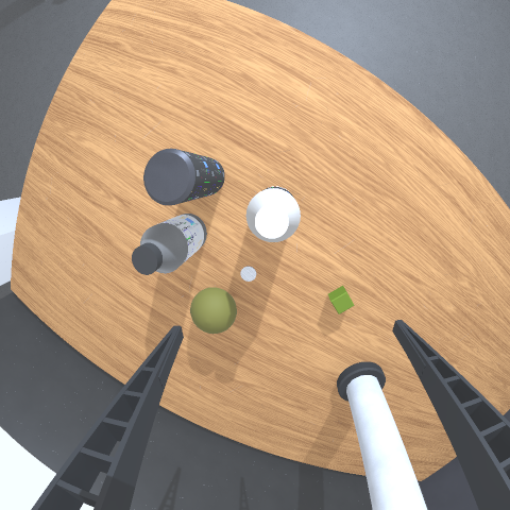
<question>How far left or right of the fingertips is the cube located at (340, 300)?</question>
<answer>Right 0.091 m.</answer>
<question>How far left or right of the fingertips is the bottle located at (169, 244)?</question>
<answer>Left 0.113 m.</answer>
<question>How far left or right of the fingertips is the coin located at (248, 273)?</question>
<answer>Left 0.039 m.</answer>
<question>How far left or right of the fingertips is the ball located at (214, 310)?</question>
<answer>Left 0.081 m.</answer>
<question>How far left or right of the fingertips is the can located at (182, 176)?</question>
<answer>Left 0.085 m.</answer>
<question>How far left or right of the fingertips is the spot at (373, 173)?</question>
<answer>Right 0.136 m.</answer>
